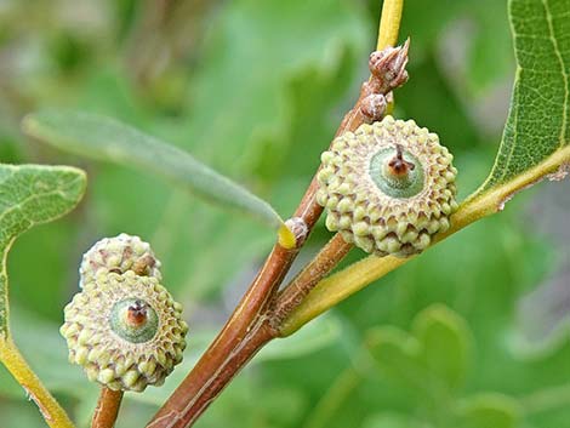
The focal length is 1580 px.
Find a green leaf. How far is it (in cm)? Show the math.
Position in the image: (142, 157)
Edges: (28, 115), (280, 220)
Span in the image = √((280 − 28)² + (220 − 115)²) = 273 px
True span ≈ 2.4 cm
Depth = focal length × true span / span in the image = 1580 × 2.4 / 273 = 13.9 cm
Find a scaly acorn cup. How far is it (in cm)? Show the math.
Position in the image: (388, 187)
Edges: (321, 167), (456, 207)
Span in the image = √((456 − 321)² + (207 − 167)²) = 141 px
True span ≈ 1.3 cm
Depth = focal length × true span / span in the image = 1580 × 1.3 / 141 = 14.6 cm
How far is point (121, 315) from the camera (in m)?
0.150
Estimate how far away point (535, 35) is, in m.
0.153
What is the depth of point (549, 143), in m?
0.161
